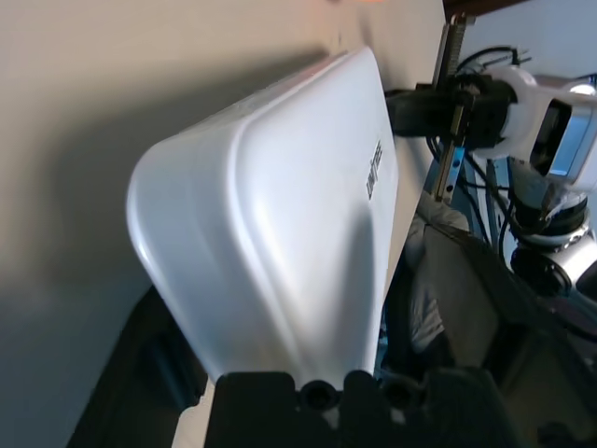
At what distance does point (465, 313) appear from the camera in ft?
0.30

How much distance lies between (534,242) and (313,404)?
1.532 ft

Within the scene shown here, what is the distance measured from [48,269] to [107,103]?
0.05m

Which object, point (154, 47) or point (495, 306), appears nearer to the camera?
point (495, 306)

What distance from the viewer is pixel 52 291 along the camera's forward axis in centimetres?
9.1

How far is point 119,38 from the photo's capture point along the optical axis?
105mm

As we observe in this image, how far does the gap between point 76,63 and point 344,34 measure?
0.654 ft

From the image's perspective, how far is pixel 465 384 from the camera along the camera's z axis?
0.201 feet

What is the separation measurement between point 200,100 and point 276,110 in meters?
0.06

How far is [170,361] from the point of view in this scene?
3.20 inches

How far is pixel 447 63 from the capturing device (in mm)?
298

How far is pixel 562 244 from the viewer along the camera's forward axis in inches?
16.90

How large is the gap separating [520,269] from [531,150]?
24.4cm

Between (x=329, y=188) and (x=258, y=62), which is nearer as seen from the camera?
(x=329, y=188)

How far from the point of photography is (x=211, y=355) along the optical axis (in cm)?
8.2

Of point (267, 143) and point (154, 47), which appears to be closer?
point (267, 143)

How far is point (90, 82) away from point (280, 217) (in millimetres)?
68

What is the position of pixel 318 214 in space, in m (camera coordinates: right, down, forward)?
(0.005, -0.003, 0.095)

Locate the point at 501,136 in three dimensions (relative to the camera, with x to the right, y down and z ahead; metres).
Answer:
(0.154, -0.068, 0.282)

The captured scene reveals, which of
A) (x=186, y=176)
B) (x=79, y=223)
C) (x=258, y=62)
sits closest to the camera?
(x=186, y=176)

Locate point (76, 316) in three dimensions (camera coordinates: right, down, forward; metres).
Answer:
(-0.059, 0.024, 0.097)

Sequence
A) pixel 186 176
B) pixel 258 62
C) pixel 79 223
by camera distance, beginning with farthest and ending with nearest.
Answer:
1. pixel 258 62
2. pixel 79 223
3. pixel 186 176

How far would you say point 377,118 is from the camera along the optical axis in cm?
18.4
